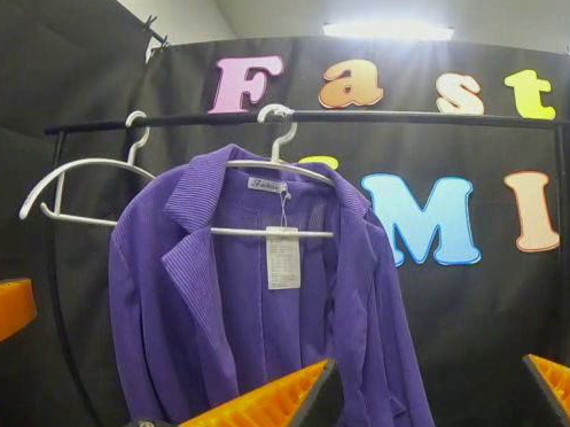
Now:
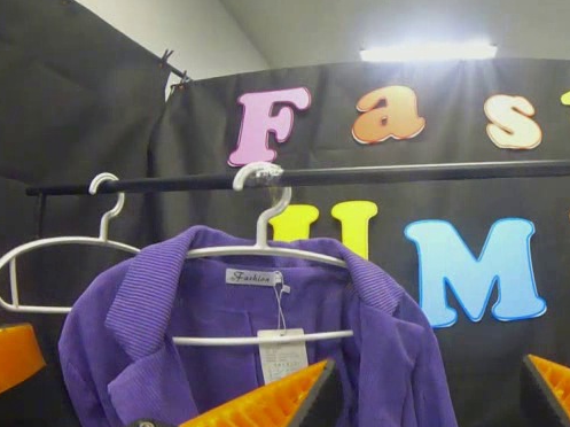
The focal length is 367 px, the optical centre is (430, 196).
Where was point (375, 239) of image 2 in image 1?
hidden
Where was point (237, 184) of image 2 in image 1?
[261, 118]
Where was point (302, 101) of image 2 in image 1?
[275, 68]
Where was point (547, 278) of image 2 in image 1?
[482, 231]
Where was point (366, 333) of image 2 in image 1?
[343, 229]
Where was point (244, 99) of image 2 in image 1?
[223, 63]
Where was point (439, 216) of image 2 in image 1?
[391, 172]
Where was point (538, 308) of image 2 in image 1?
[473, 256]
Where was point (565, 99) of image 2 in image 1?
[508, 81]
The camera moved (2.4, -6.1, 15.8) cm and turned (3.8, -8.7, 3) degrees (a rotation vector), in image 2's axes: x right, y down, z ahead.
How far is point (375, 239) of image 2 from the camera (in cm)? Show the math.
Same point in image 1: hidden, so can't triangulate
Depth ≈ 94.0 cm
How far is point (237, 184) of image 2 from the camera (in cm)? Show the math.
Same point in image 1: (261, 118)
Lens distortion: too large to triangulate
Depth ≈ 31.1 cm
